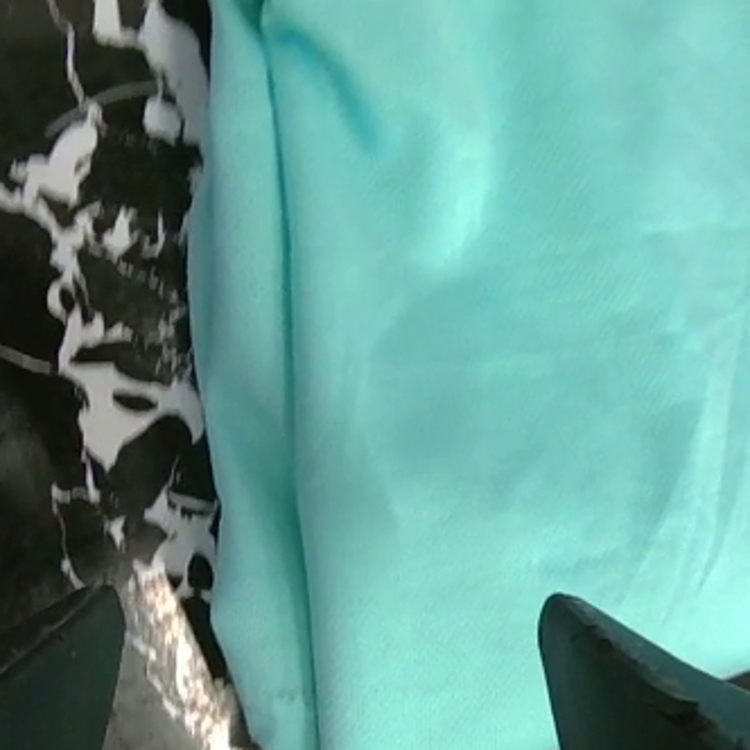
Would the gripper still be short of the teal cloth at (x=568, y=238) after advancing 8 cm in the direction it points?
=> yes
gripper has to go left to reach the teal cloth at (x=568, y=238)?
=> no
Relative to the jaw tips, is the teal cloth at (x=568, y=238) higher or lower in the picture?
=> higher
